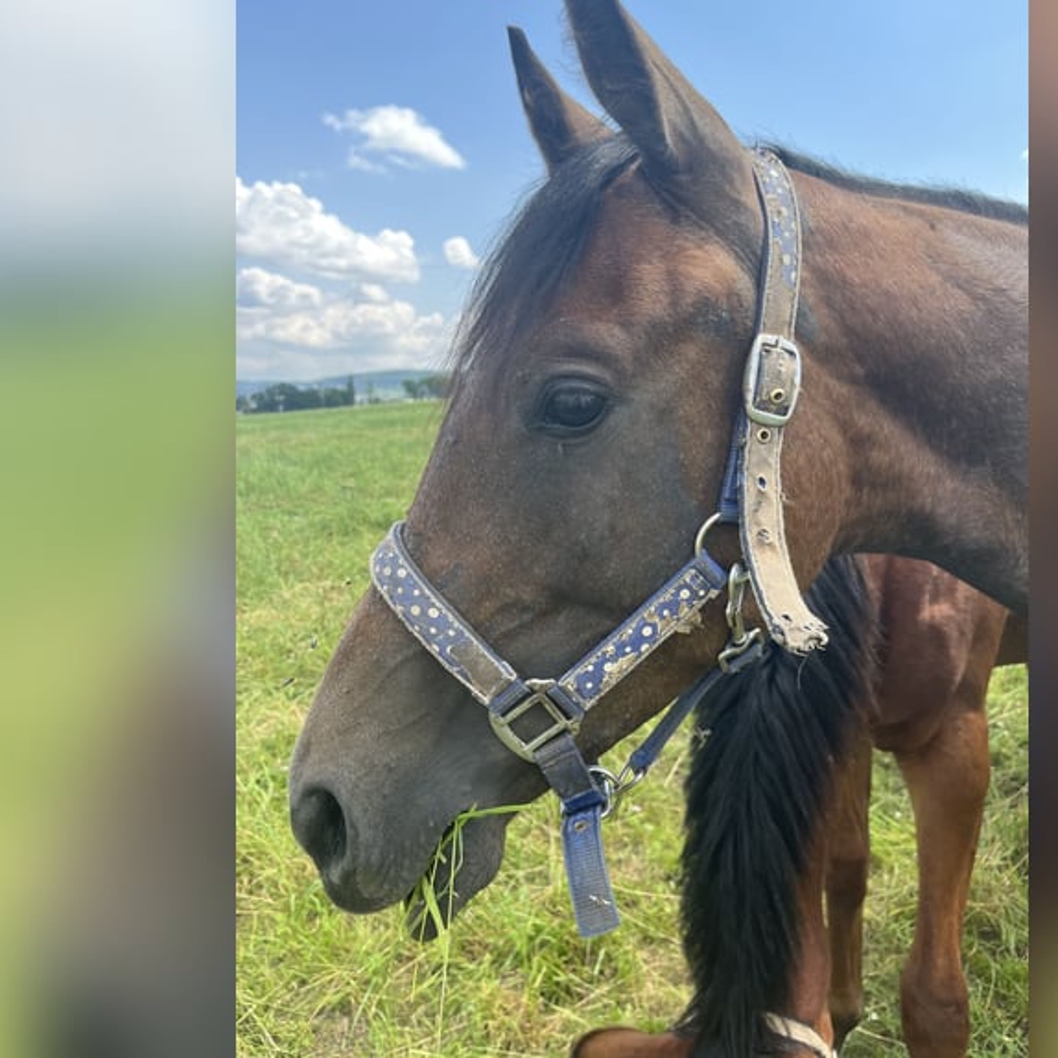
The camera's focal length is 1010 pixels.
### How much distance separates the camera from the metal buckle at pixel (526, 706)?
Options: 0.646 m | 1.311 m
0.646 m

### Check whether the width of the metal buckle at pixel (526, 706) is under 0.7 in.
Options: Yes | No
No

